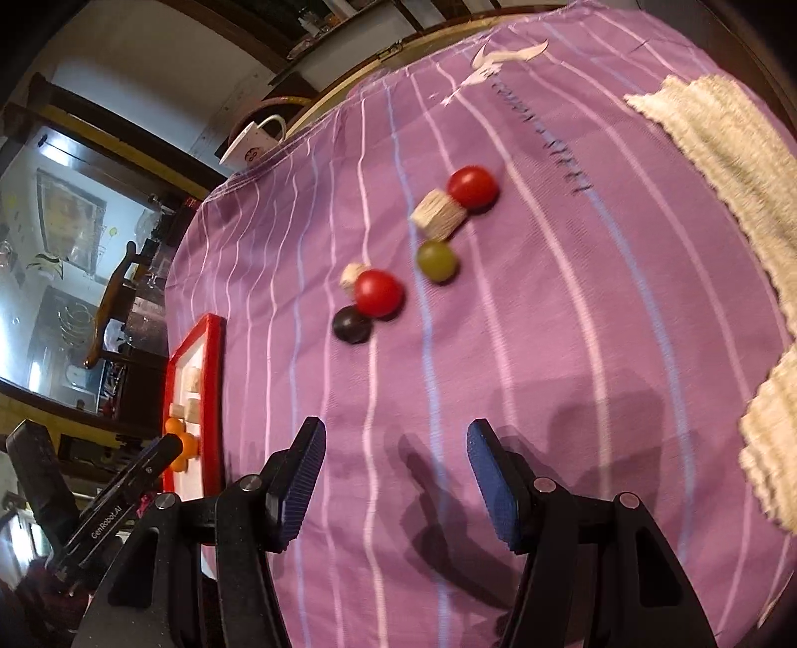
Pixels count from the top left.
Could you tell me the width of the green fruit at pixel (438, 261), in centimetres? 2.2 centimetres.
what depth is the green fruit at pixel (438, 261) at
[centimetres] 17.6 centimetres.
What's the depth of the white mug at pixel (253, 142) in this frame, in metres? 0.404 metres.
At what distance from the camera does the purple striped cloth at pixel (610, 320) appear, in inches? 4.9 inches.
